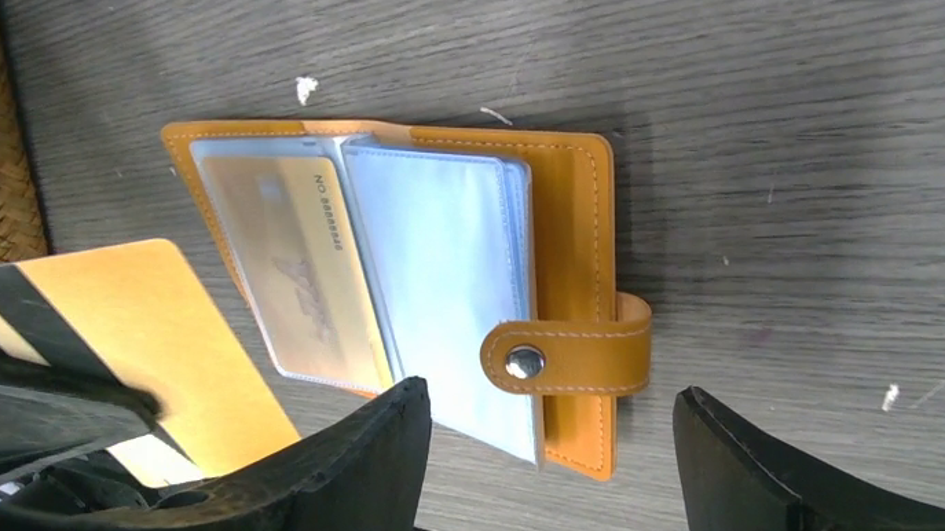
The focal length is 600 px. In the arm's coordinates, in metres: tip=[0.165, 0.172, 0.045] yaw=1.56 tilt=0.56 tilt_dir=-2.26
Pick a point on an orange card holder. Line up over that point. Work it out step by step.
Orange card holder: pixel (586, 333)
Where the gripper would land: (551, 396)
Offset right in the image ≈ 0.007 m
Offset up in the image ≈ 0.017 m
Image right, in the arm's axes = (cos(yaw), sin(yaw)) = (cos(1.56), sin(1.56)) = (0.011, 1.000)
Image up, in the arm's axes = (-sin(yaw), cos(yaw)) = (-1.000, 0.011)
Move = offset right · image right + offset up · image up = 0.007 · (0.011, 1.000) + 0.017 · (-1.000, 0.011) = (-0.017, 0.007) m
New position = tip + move = (0.165, 0.172) + (-0.017, 0.007) = (0.148, 0.179) m
Length of the move = √((-0.017)² + 0.007²) = 0.018 m
Already lined up (within 0.02 m)? 0.018 < 0.02, so yes
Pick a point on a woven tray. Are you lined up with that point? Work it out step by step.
Woven tray: pixel (11, 231)
Where the gripper would land: (551, 396)
Offset right in the image ≈ -0.277 m
Offset up in the image ≈ -0.010 m (measured parallel to the ground, though from here the point appears above the landing spot)
Image right, in the arm's axes = (cos(yaw), sin(yaw)) = (cos(1.56), sin(1.56)) = (0.011, 1.000)
Image up, in the arm's axes = (-sin(yaw), cos(yaw)) = (-1.000, 0.011)
Move = offset right · image right + offset up · image up = -0.277 · (0.011, 1.000) + (-0.010) · (-1.000, 0.011) = (0.007, -0.277) m
New position = tip + move = (0.165, 0.172) + (0.007, -0.277) = (0.172, -0.105) m
Length of the move = √(0.007² + (-0.277)²) = 0.277 m
Lined up (within 0.02 m)? 0.277 ≥ 0.02, so no
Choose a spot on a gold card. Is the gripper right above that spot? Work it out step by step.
Gold card: pixel (278, 197)
Where the gripper would land: (551, 396)
Offset right in the image ≈ -0.108 m
Offset up in the image ≈ 0.029 m
Image right, in the arm's axes = (cos(yaw), sin(yaw)) = (cos(1.56), sin(1.56)) = (0.011, 1.000)
Image up, in the arm's axes = (-sin(yaw), cos(yaw)) = (-1.000, 0.011)
Move = offset right · image right + offset up · image up = -0.108 · (0.011, 1.000) + 0.029 · (-1.000, 0.011) = (-0.030, -0.108) m
New position = tip + move = (0.165, 0.172) + (-0.030, -0.108) = (0.135, 0.064) m
Length of the move = √((-0.030)² + (-0.108)²) = 0.112 m
Lined up (within 0.02 m)? 0.112 ≥ 0.02, so no
